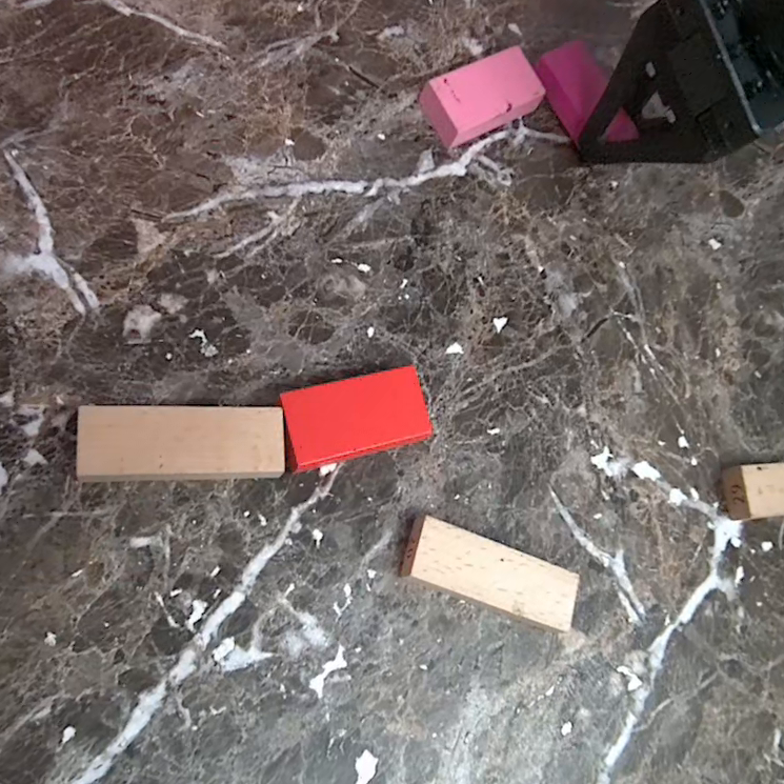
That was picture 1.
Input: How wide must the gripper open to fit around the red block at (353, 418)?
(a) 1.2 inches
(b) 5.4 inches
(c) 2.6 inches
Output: a
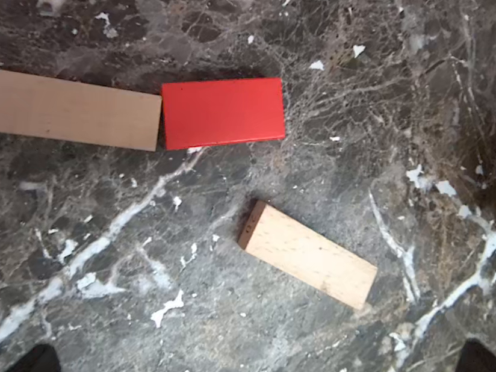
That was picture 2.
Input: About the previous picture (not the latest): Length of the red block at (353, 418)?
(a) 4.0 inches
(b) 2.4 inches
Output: b
